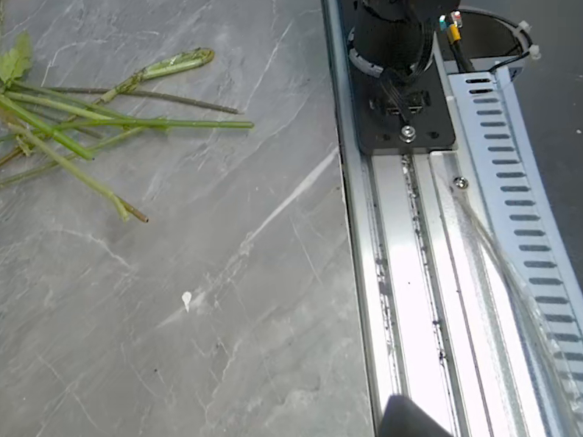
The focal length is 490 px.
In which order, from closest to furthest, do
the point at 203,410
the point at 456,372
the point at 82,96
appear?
1. the point at 203,410
2. the point at 456,372
3. the point at 82,96

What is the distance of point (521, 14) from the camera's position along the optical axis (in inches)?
19.97

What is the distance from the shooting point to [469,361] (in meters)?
0.382

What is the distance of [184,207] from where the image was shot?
419mm

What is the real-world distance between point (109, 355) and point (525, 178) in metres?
0.334

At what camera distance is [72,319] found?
374 mm

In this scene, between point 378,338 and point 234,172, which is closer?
point 378,338

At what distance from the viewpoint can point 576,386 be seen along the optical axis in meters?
0.377

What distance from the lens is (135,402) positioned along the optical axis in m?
0.354

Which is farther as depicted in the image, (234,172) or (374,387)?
(234,172)

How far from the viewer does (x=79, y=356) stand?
36.4cm

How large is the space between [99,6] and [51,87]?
0.121 m

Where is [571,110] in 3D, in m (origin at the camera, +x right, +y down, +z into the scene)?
(0.206, -0.084, 0.462)

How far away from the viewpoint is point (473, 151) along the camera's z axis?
44.7cm

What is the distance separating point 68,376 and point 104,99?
0.806 ft

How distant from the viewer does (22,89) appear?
0.471 m

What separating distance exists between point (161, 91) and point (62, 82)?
11.6cm

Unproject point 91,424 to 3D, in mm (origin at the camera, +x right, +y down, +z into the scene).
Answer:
(-141, 136, 346)

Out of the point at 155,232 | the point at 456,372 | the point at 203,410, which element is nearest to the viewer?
the point at 203,410

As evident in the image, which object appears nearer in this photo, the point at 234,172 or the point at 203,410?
the point at 203,410

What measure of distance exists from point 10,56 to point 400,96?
394mm

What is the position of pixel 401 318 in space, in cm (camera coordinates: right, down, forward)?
(6.7, 6.1, 39.1)

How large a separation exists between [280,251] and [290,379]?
0.283ft
